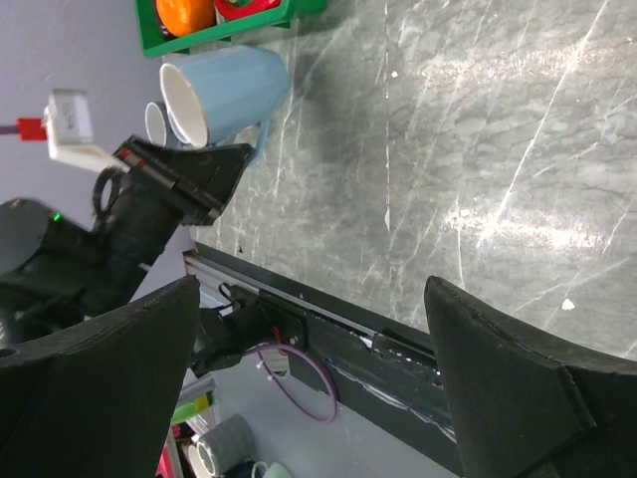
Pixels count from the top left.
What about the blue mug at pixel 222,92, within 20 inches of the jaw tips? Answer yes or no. yes
